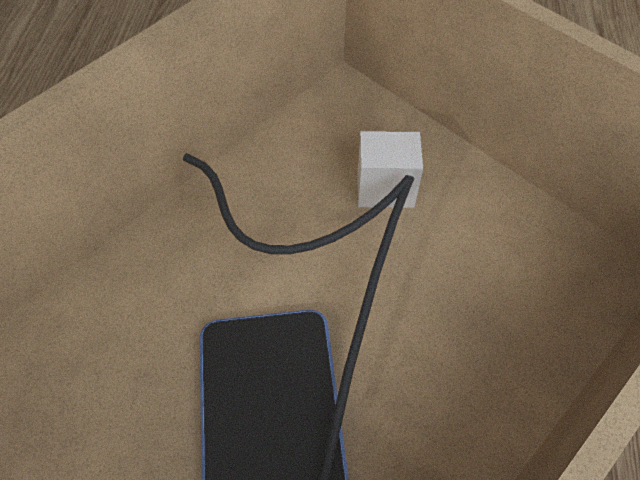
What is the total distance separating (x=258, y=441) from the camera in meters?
0.325

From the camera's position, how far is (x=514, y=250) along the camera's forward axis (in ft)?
1.296

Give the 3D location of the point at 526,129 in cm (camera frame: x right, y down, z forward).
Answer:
(13.3, -7.1, 39.4)

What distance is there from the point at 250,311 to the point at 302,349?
4.3cm

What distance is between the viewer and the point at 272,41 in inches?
15.90

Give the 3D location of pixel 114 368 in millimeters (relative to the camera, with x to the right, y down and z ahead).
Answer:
(-119, 75, 355)

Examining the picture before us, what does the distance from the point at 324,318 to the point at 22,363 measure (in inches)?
7.01

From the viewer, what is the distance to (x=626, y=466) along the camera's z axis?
12.93 inches

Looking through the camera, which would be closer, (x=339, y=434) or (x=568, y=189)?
(x=339, y=434)

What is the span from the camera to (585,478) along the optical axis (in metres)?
0.212

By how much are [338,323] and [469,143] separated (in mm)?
170

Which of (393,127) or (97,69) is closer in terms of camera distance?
(97,69)

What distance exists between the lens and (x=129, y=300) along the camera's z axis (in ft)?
1.240

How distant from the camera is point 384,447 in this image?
1.087 feet

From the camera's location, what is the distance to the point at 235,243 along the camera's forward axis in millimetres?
399

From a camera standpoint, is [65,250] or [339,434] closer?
[339,434]

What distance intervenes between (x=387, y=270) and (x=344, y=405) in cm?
10.0
